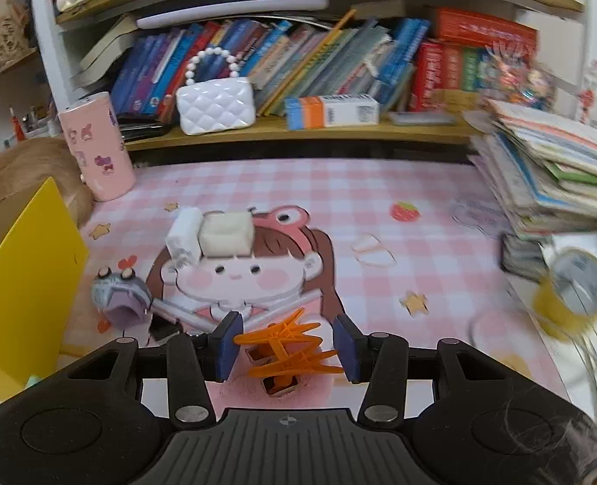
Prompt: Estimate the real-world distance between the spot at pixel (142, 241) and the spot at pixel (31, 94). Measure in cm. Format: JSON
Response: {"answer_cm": 82.9}

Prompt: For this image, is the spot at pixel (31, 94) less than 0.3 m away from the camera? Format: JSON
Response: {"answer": false}

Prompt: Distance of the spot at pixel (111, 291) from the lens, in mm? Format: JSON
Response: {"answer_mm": 254}

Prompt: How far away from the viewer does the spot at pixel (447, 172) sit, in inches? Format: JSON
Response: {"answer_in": 17.9}

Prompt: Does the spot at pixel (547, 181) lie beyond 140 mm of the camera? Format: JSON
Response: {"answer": true}

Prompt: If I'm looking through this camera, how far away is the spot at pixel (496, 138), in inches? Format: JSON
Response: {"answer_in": 15.1}

